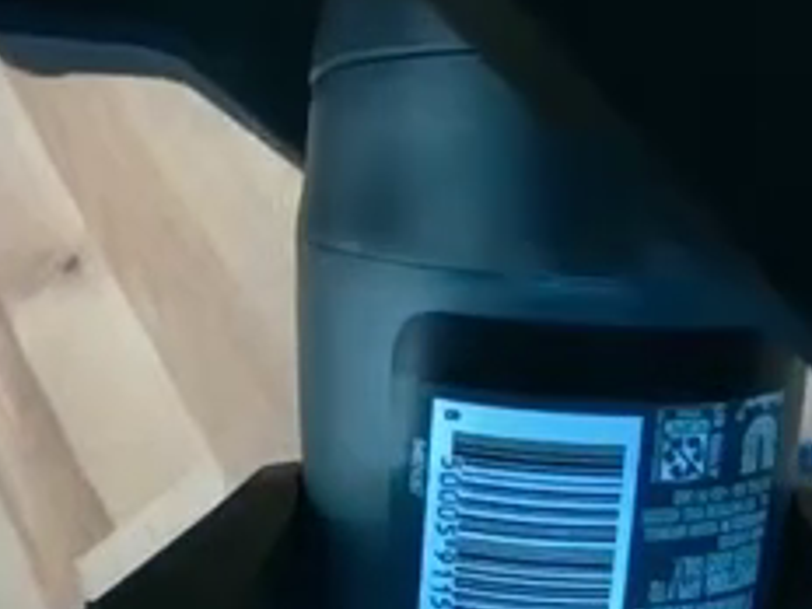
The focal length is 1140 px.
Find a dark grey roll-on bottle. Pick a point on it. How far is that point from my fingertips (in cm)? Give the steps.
Where the fingertips would meet: at (534, 521), depth ≈ 11.0 cm
Dark grey roll-on bottle: at (547, 379), depth ≈ 8.3 cm
Ahead = object depth - fingertip depth = 8.3 - 11.0 = -2.7 cm
Right of the fingertips ≈ -0.2 cm
Down from the fingertips ≈ -1.5 cm
Total distance = sqrt(ahead^2 + right^2 + down^2) = sqrt((-2.7)^2 + (-0.2)^2 + (-1.5)^2) = 3.1 cm
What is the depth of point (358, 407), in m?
0.090
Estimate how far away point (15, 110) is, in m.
0.337
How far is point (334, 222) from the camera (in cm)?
9.2
